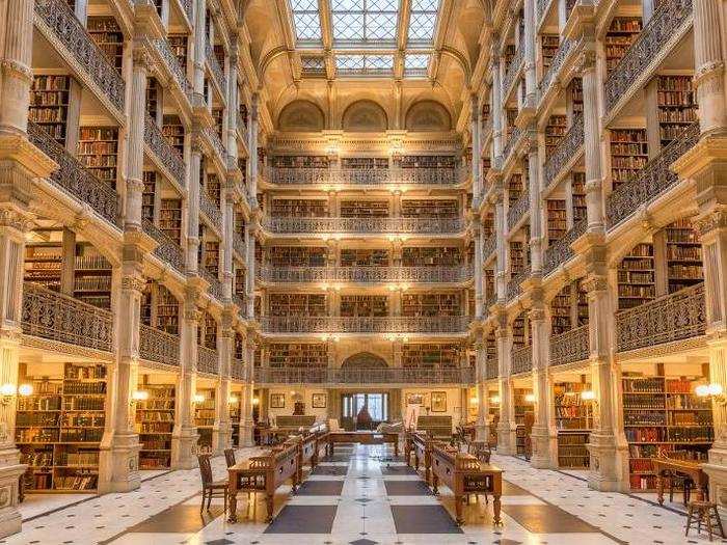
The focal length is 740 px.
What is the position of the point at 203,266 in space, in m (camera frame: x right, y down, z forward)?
(-4.02, -0.16, 18.47)

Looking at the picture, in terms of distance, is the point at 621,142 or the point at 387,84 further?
the point at 387,84

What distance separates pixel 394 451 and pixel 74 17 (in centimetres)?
1461

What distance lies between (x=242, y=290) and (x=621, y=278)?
15085 mm

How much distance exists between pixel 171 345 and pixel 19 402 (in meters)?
4.10

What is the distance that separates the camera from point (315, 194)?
97.7 ft

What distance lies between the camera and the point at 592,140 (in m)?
12.9

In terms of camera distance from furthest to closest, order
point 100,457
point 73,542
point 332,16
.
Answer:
point 332,16 > point 100,457 > point 73,542

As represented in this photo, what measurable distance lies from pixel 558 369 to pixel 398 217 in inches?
587

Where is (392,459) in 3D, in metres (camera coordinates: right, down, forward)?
(0.71, 4.67, 18.41)

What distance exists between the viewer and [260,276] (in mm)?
27953

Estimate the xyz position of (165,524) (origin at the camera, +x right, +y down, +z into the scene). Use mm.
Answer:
(-2335, 2978, 8703)

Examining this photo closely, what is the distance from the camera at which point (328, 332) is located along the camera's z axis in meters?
27.6

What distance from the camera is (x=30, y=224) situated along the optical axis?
337 inches

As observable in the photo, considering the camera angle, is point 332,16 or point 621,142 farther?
point 332,16

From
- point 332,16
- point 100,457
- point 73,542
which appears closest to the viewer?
point 73,542

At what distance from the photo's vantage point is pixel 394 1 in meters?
25.0

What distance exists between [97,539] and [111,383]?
4.53 m

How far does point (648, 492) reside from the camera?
11562 millimetres

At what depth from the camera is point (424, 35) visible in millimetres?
26625

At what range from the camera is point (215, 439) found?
1938cm

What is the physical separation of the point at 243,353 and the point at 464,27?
13.3 metres
